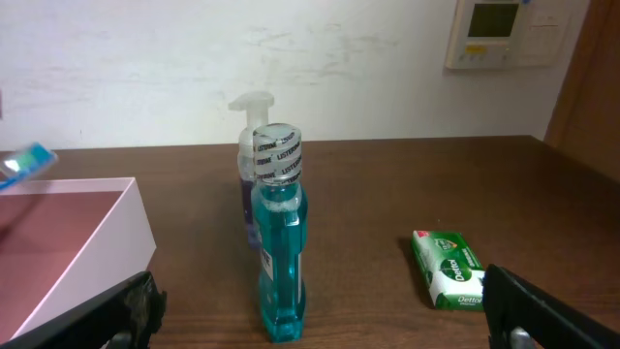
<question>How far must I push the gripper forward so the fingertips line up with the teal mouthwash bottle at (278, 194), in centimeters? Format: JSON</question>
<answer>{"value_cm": 10.8}</answer>
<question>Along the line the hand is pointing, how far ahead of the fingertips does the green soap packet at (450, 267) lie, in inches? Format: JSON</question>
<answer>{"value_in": 6.3}</answer>
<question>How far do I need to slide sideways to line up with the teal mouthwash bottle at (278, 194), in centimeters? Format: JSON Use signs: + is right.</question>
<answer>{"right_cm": -1.9}</answer>
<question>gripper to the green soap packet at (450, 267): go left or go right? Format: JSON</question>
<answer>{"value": "right"}</answer>
